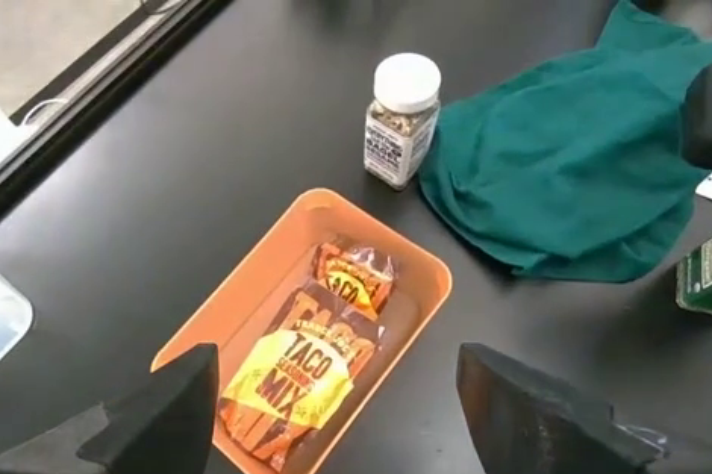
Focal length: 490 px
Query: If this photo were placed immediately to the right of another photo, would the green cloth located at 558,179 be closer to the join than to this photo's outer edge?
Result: No.
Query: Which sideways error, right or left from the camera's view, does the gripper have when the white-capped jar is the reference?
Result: Left.
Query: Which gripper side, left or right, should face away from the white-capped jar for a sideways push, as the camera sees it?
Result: Left.
